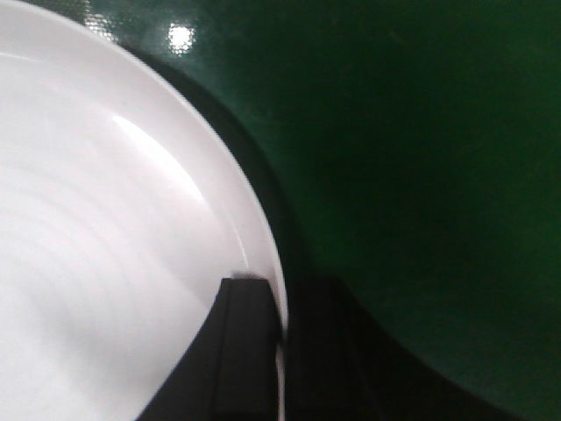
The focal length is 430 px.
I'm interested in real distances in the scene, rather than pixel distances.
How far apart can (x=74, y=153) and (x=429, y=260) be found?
0.373 ft

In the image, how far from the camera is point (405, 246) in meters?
0.13

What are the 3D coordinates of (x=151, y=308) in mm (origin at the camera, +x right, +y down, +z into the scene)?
(-42, 37, 144)

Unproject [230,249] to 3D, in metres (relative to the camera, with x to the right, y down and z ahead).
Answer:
(-0.015, 0.017, 0.136)

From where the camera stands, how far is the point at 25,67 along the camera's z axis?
11.9 cm

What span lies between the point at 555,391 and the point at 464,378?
0.099 feet

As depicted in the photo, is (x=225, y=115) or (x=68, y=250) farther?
(x=68, y=250)

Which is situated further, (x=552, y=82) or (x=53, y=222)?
(x=53, y=222)

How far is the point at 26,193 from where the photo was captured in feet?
0.46

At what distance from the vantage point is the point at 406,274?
133mm

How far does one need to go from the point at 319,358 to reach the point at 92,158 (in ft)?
0.31

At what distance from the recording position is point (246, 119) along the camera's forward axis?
0.404ft

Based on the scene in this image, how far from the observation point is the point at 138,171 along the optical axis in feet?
0.45

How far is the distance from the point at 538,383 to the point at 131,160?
14.7 cm

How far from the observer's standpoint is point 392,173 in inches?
4.99

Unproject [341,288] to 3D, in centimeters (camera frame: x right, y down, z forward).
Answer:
(1.7, 2.5, 11.8)

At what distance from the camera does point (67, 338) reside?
150 millimetres

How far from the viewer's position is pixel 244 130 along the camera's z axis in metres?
0.12

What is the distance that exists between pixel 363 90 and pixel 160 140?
0.194 feet

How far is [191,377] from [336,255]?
0.208ft
